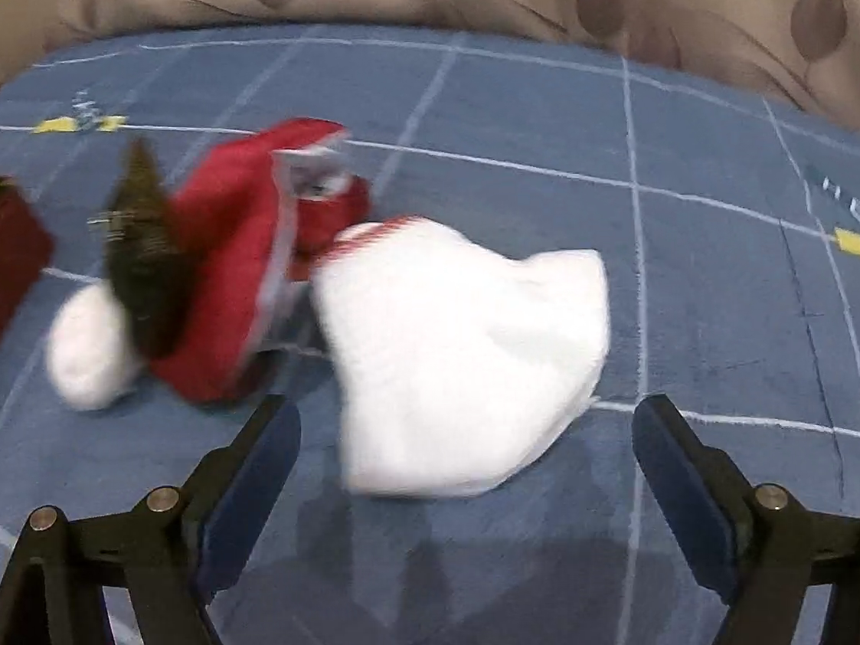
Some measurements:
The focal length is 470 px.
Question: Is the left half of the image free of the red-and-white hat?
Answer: no

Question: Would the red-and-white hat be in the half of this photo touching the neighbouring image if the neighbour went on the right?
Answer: no

